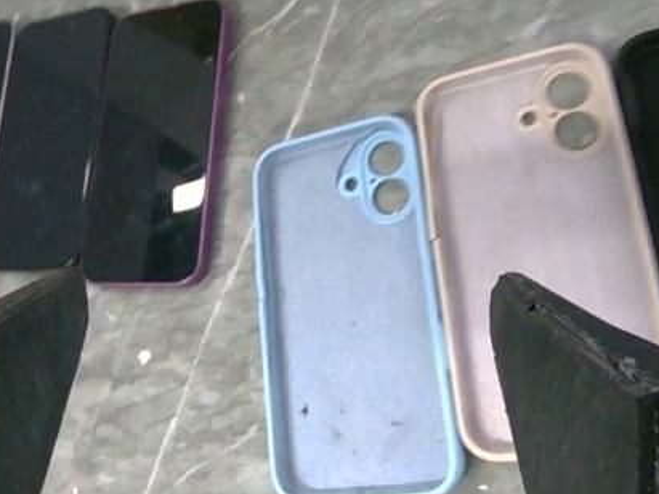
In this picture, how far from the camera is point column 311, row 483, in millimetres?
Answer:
Around 281 mm.
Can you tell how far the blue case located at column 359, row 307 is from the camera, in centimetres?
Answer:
Somewhere near 29.0 cm.
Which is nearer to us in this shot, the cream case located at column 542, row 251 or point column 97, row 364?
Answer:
Pretty sure it's the cream case located at column 542, row 251.
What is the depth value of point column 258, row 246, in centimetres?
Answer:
Looks like 30.4 cm.
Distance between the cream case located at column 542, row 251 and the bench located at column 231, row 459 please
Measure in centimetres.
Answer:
The distance is about 15.3 cm.
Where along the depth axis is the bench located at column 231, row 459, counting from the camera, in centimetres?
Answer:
29.8 cm or so.
